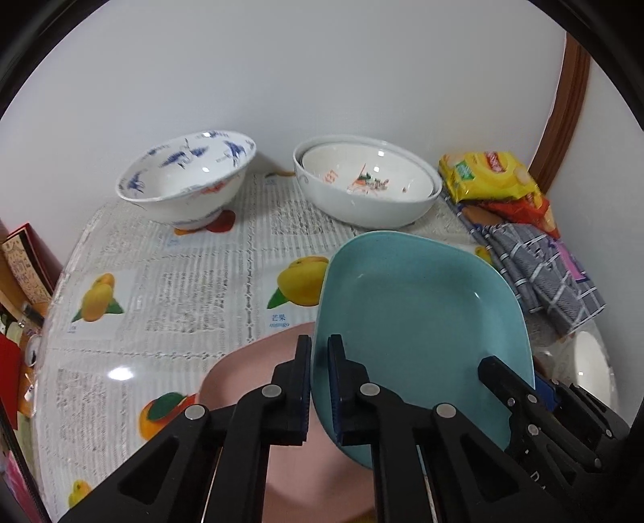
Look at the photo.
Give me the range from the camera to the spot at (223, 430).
0.063 m
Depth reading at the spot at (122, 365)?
0.164 m
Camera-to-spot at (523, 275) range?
0.242 m
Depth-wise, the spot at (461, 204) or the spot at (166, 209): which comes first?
The spot at (166, 209)
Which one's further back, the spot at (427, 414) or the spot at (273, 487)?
The spot at (273, 487)
